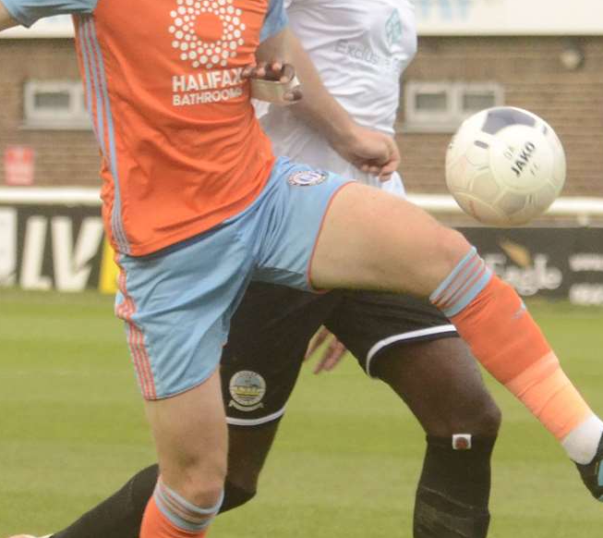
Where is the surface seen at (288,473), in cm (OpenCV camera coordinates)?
(-6, 96, 2252)

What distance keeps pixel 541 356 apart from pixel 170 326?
869 millimetres

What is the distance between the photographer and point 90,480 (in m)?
21.6

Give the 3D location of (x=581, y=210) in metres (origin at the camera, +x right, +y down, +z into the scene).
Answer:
(2.65, -0.56, 45.44)

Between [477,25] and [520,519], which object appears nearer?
[520,519]

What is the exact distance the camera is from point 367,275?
431 inches

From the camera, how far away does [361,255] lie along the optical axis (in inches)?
431

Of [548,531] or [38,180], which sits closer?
[548,531]

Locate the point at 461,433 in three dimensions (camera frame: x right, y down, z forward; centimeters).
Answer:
(40, 41, 1193)

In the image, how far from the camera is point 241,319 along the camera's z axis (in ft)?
40.5

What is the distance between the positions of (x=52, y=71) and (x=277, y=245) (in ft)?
171

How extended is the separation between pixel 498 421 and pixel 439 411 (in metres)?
0.15

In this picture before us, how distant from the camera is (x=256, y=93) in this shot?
11.4 metres

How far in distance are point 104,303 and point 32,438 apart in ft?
65.9

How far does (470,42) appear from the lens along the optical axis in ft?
194

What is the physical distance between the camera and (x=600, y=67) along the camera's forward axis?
58.0 metres

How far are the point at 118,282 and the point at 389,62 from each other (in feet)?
5.15

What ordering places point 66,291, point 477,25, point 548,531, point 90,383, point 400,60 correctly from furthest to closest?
point 477,25 > point 66,291 > point 90,383 > point 548,531 > point 400,60

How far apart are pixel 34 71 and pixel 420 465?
133 ft

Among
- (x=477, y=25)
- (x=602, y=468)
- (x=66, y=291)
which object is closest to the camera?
(x=602, y=468)

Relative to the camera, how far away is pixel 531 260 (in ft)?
146

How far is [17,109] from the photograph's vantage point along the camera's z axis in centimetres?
6362

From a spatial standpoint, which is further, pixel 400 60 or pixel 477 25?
pixel 477 25
